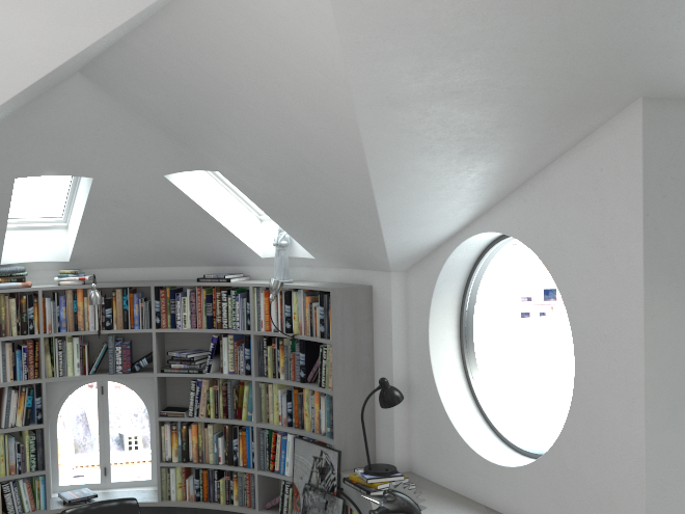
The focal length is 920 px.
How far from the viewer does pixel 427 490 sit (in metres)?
6.36

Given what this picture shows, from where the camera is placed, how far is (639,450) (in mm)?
4837

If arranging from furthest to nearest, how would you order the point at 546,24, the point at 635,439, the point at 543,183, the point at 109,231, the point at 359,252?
the point at 109,231 → the point at 359,252 → the point at 543,183 → the point at 635,439 → the point at 546,24

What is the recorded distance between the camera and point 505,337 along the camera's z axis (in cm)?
2391

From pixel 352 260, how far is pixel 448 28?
3390 millimetres

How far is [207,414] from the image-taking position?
25.5ft

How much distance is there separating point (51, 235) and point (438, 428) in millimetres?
3655

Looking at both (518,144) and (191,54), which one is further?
(518,144)

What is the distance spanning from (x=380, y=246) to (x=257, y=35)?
2496mm

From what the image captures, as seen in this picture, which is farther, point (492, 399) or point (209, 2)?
point (492, 399)

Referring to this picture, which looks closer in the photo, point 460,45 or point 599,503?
point 460,45

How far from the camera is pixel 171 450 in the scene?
7802 mm

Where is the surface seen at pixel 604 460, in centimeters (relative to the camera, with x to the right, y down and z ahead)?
(140, 109, 506)

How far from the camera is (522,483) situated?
568cm

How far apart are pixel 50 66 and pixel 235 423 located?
4762 mm

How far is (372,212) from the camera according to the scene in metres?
5.53

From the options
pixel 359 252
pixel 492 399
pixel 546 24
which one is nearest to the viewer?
pixel 546 24

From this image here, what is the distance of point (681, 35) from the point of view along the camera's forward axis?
4.19 meters

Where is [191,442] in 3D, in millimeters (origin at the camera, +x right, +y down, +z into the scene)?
(-1287, 1584, 7767)

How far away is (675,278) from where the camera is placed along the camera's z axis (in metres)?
4.87

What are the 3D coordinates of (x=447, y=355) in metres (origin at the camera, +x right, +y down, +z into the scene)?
(0.74, 0.70, 6.59)

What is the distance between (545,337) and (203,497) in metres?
17.4

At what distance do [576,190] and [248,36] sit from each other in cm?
214
